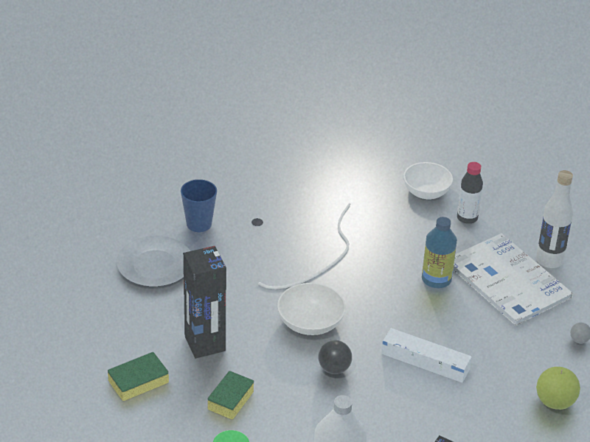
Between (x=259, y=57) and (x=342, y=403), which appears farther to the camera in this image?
(x=259, y=57)

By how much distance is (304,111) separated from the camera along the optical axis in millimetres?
3690

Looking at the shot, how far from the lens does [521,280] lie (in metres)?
3.230

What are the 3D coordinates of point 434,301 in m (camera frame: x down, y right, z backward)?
(0.168, 0.290, -3.191)

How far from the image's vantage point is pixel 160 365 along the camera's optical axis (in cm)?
298.2

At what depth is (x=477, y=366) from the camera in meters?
3.050

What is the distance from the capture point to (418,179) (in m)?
3.489

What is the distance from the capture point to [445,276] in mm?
3205

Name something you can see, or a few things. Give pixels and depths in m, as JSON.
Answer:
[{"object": "bottle", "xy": [556, 224], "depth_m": 3.207}, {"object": "sponge", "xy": [230, 395], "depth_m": 2.924}]

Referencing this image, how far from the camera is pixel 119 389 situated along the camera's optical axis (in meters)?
2.939

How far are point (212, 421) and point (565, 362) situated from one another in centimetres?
72.1

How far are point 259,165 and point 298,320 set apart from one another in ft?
1.712

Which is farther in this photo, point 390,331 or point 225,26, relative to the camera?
point 225,26

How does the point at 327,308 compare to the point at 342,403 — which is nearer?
the point at 342,403

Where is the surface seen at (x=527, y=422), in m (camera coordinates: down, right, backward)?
(0.386, 0.445, -2.939)

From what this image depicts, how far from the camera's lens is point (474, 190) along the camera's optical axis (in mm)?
3328

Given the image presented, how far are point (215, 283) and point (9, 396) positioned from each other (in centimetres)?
45.1

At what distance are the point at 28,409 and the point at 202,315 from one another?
37.5 centimetres
